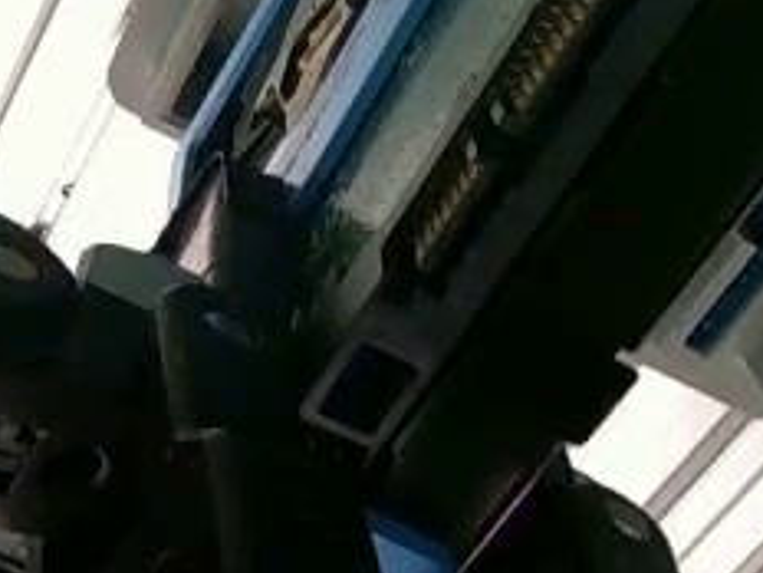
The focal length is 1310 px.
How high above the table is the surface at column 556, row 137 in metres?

0.21

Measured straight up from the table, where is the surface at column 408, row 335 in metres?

0.21

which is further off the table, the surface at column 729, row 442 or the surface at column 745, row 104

surface at column 745, row 104

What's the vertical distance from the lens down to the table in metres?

0.31

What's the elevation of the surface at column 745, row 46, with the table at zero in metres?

0.21

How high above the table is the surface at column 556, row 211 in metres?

0.21

